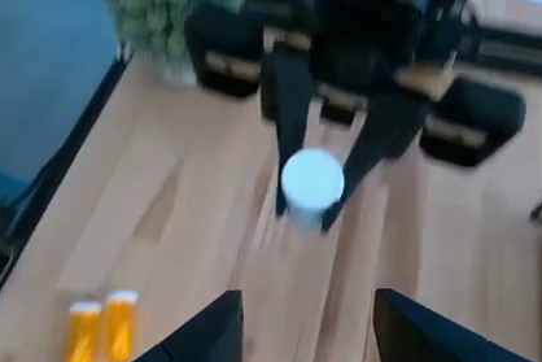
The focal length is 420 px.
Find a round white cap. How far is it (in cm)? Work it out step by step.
Position in the image: (311, 174)
Endpoints: (280, 179), (344, 179)
Apparent size = 344 - 280 = 64 px
Actual size ≈ 2.8 cm
Depth = focal length * actual size / apparent size = 420 * 2.8 / 64 = 18.4 cm
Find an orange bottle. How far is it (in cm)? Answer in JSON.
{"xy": [87, 310], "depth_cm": 38.5}
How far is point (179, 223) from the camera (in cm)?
45.2
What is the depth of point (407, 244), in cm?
44.8
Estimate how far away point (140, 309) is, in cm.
40.9
